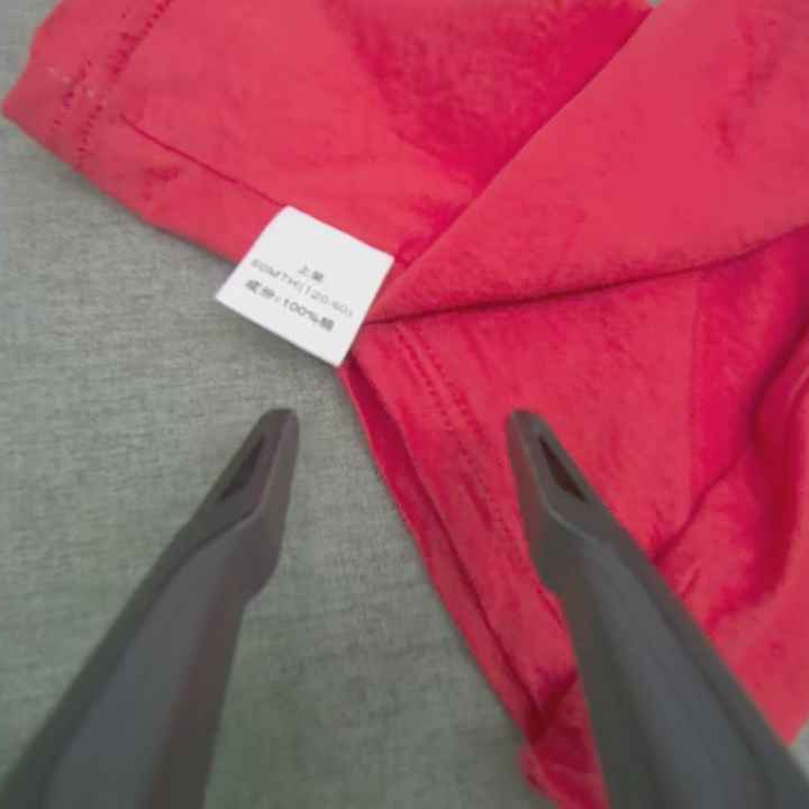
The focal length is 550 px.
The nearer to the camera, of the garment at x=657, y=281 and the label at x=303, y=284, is the label.
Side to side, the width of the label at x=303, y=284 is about three centimetres.
